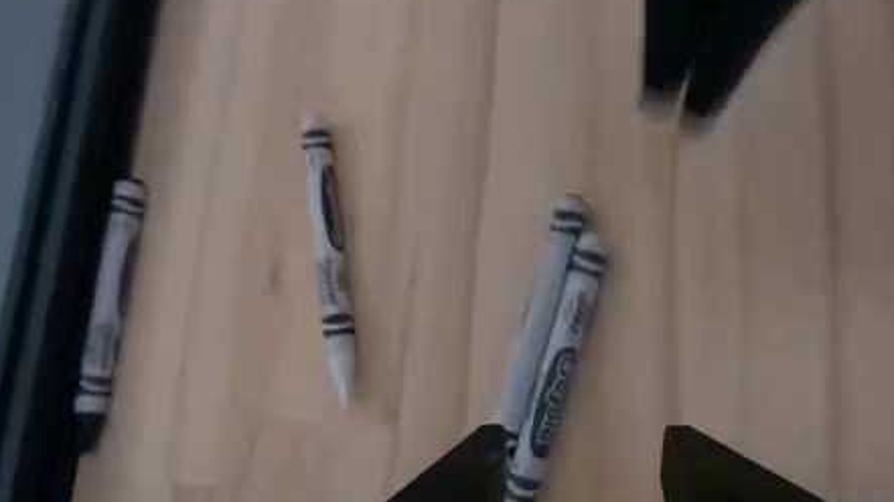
How deep is the grey crayon seen at (130, 191) relative to the fingertips, in the gripper's pointing direction? Roughly is fine. Tell me briefly.
Answer:
5 inches.
How far should I advance the hand so its fingertips are level with the white crayon seen at (526, 470)? Roughly is fine. Tell me briefly.
Answer:
2 inches ahead.
aim check on the white crayon seen at (526, 470), tolerance 0.7 inches
Return a boolean.
Answer:
false
